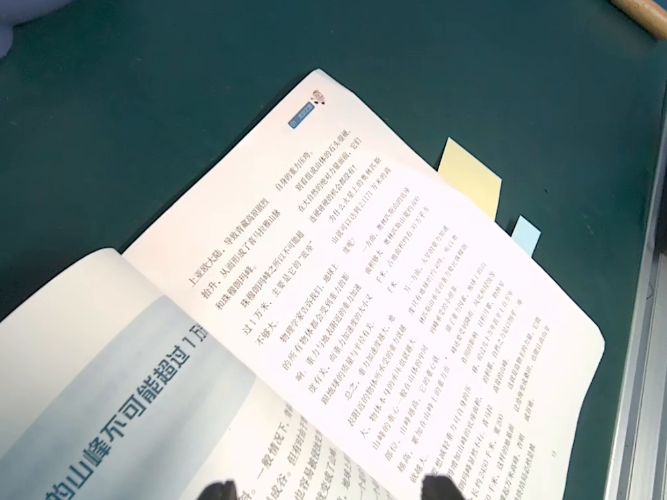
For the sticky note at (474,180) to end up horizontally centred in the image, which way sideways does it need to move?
Left.
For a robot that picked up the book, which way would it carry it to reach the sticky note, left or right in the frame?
Right.
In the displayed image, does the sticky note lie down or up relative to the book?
Up.
